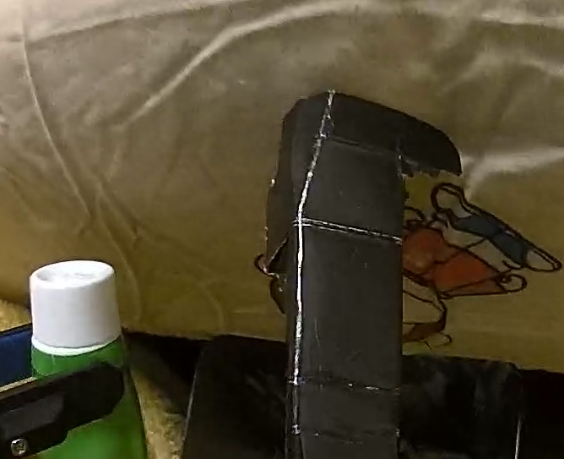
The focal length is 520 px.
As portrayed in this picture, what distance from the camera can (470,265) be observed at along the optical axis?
154 millimetres

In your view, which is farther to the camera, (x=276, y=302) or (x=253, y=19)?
(x=276, y=302)

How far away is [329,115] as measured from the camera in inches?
4.33

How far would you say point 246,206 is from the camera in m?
0.163

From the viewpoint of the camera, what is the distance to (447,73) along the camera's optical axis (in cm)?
10.2

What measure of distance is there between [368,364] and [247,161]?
2.85 inches

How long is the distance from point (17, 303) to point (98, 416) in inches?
8.99

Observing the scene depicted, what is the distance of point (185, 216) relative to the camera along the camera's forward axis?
17.7 centimetres

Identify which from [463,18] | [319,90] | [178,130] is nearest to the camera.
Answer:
[463,18]

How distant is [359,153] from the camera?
0.108m

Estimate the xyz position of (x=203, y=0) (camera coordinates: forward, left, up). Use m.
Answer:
(0.112, 0.019, 0.054)

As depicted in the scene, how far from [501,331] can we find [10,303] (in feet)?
1.013

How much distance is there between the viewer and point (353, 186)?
0.105 meters

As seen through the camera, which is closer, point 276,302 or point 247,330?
point 276,302

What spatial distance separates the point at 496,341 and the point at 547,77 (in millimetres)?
131

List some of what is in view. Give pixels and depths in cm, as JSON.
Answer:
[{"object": "long black carton", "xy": [344, 339], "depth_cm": 9.4}, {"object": "black bin", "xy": [209, 432], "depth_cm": 28.6}]

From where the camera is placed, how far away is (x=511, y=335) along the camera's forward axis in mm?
184

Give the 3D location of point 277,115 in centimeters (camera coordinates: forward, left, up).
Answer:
(12.7, 0.1, 2.8)
